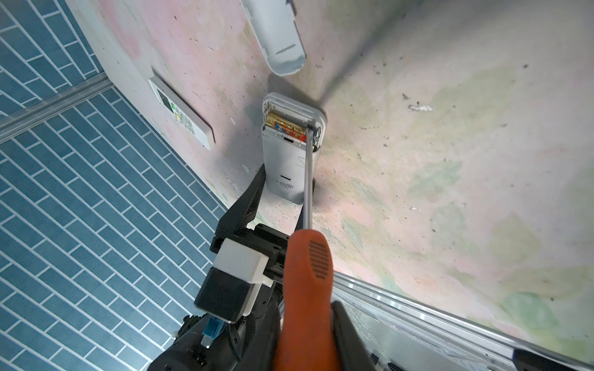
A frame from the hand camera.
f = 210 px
distance camera to pixel (415, 273)	23 centimeters
farther of pixel (310, 116) and pixel (360, 327)	pixel (360, 327)
farther one between pixel (212, 54) and pixel (291, 75)	pixel (212, 54)
distance camera to pixel (429, 293)	23 centimeters
measured depth of pixel (451, 266)	18 centimeters
distance pixel (360, 327) to pixel (415, 273)	47 centimeters
